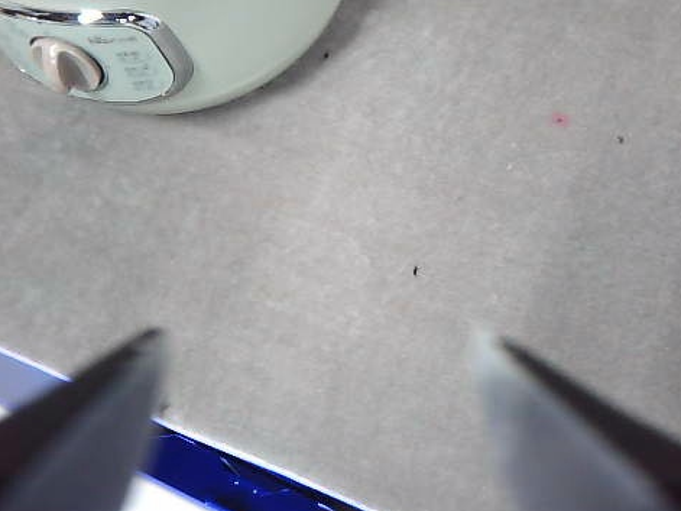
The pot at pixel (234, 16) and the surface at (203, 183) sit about 11.0 cm from each other.
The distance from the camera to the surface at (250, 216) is 40.2 cm.
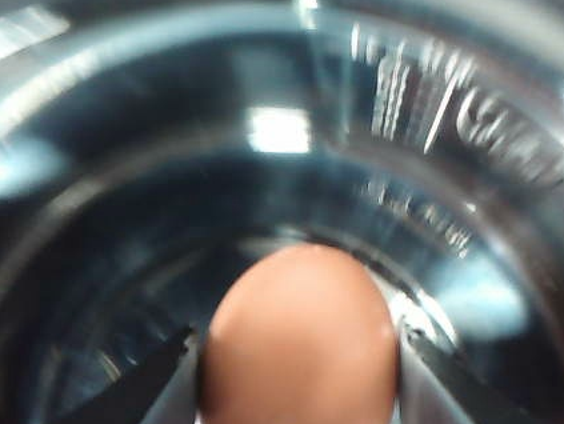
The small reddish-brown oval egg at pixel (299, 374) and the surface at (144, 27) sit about 9.9 cm from each other.
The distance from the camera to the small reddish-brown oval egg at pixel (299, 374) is 11.2 cm.
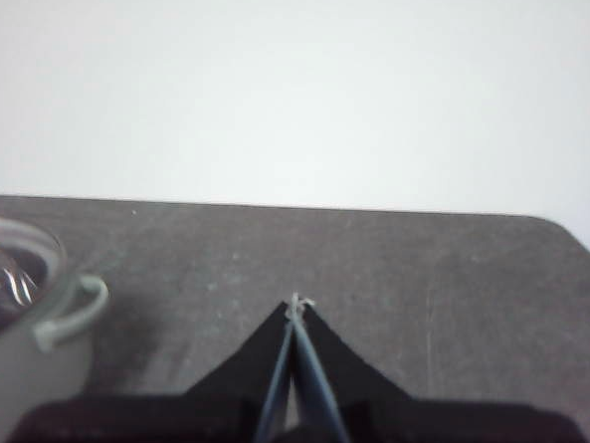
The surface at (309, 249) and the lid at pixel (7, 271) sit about 39.0 cm from each other.
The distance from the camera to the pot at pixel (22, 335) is 31.7 cm.
